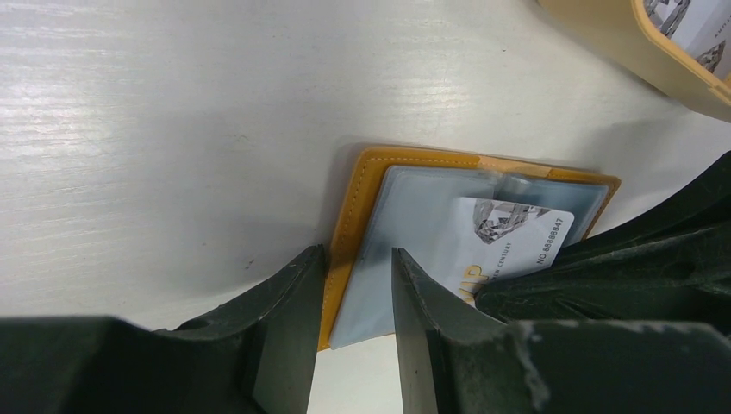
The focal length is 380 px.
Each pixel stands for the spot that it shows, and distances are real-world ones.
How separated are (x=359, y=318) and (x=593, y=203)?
0.14 m

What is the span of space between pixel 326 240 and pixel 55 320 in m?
0.12

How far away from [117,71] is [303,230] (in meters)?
0.07

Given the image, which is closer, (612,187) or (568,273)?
(568,273)

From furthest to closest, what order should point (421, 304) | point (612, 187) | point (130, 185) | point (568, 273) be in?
point (612, 187) > point (568, 273) > point (130, 185) > point (421, 304)

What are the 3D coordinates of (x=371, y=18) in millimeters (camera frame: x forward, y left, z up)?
(110, 0, 57)

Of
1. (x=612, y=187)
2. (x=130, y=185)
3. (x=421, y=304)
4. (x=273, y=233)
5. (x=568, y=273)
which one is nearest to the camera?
(x=421, y=304)

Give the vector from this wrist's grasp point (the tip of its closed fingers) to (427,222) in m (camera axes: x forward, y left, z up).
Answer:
(0.008, -0.028, 0.012)

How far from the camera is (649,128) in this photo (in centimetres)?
19.7

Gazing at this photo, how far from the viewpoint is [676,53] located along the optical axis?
0.11 m

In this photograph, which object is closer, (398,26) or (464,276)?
(398,26)

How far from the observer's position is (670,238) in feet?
0.49

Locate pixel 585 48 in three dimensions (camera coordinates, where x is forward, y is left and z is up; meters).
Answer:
(0.149, -0.087, 0.065)

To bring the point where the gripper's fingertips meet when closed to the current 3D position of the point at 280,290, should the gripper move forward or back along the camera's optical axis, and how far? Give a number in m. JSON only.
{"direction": "back", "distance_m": 0.053}

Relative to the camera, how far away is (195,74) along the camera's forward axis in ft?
0.33

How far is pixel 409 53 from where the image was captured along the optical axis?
120 millimetres

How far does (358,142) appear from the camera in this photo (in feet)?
0.43

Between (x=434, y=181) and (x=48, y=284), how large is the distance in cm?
13.2

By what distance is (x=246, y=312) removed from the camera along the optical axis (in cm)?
8.1

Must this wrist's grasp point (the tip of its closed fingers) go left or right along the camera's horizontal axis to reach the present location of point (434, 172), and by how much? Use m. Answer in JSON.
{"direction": "right", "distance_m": 0.030}

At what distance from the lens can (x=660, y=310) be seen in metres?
0.15

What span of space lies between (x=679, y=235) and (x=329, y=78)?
0.15m

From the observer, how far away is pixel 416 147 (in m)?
0.14

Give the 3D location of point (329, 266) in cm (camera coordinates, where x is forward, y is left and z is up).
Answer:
(15.3, 1.7, -2.2)

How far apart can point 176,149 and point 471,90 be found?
10.2cm

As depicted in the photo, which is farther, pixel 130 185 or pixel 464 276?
pixel 464 276

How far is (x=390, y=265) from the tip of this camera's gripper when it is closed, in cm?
2.0
